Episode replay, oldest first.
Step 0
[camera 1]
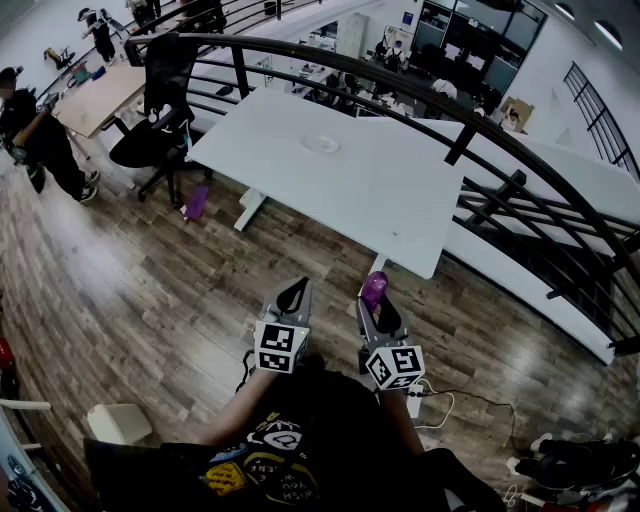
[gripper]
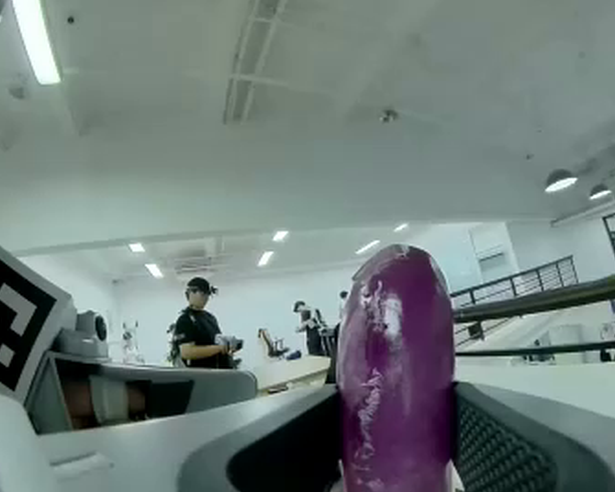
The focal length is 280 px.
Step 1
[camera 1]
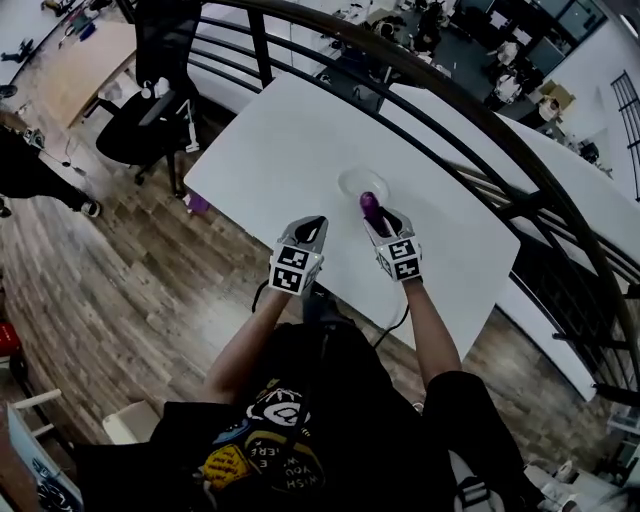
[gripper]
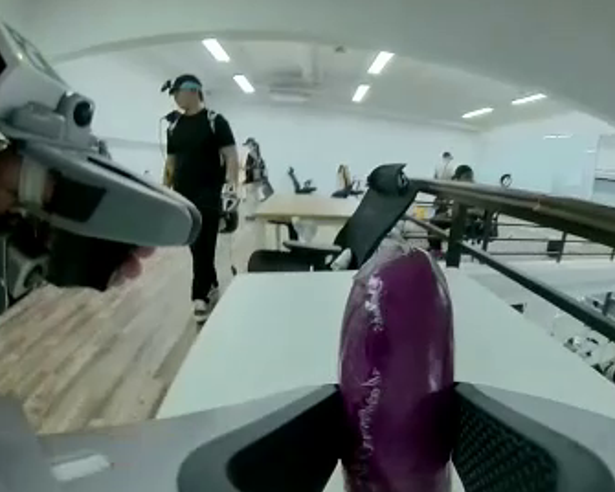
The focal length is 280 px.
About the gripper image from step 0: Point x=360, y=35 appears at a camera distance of 2.28 meters.
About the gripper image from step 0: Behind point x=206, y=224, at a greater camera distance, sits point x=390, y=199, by 0.76 meters.
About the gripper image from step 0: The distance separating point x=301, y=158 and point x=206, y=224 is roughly 1.30 meters.
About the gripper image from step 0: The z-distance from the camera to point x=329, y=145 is 3.38 meters.
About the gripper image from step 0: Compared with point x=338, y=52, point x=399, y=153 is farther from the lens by 1.20 meters.
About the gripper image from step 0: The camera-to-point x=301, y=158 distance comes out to 3.29 meters.
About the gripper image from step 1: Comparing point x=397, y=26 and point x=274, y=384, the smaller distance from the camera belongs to point x=274, y=384.
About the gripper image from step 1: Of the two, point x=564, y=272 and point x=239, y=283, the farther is point x=564, y=272.
